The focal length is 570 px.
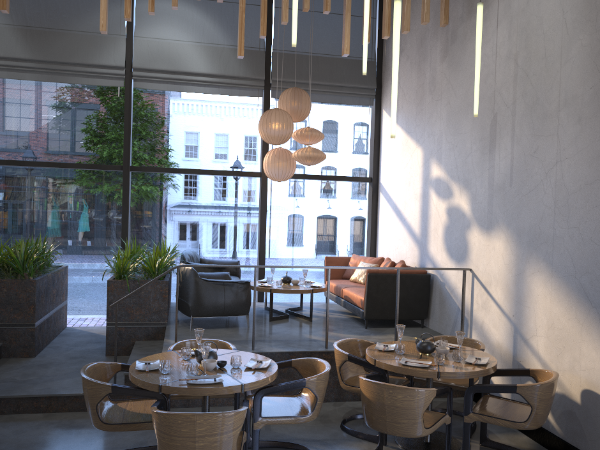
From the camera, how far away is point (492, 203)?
5.77m

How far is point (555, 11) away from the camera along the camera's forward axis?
4.87 meters

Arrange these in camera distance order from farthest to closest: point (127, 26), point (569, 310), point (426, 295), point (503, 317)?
1. point (127, 26)
2. point (426, 295)
3. point (503, 317)
4. point (569, 310)

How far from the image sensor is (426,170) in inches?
291

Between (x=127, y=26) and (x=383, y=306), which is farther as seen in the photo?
(x=127, y=26)

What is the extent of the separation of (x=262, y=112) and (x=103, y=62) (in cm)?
243

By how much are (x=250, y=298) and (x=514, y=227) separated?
3.12 metres

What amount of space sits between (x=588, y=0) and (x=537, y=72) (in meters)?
0.75

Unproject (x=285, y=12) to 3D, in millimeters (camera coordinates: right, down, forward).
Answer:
(-159, -2265, 6057)

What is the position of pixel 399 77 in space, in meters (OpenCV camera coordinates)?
(1.48, -2.20, 8.44)

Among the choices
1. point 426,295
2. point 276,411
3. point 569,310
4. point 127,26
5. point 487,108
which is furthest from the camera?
point 127,26

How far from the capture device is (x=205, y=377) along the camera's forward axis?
3.92 meters

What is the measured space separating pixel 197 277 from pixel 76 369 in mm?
1610

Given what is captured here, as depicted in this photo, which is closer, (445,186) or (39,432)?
(39,432)

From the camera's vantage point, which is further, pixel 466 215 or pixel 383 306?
pixel 383 306

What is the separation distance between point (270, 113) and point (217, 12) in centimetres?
240

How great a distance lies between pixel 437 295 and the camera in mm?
6947

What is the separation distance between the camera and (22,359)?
21.1ft

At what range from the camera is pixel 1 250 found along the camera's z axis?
268 inches

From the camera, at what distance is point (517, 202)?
5.33 metres

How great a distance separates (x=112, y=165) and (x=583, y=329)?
664cm

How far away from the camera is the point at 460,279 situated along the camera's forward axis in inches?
251

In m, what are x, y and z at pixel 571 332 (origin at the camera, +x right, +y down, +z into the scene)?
(2.19, 0.86, 4.53)
